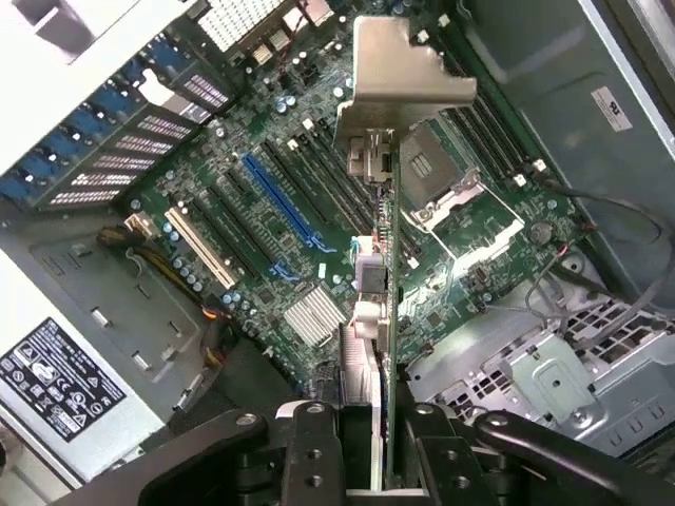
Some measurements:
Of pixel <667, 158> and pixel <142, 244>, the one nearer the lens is pixel <667, 158>.
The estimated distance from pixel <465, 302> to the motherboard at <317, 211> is 16.1 cm.
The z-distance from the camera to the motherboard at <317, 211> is 36.2 cm.
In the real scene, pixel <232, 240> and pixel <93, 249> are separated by 11.2 cm, point to point.
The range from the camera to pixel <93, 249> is 30.5 cm.
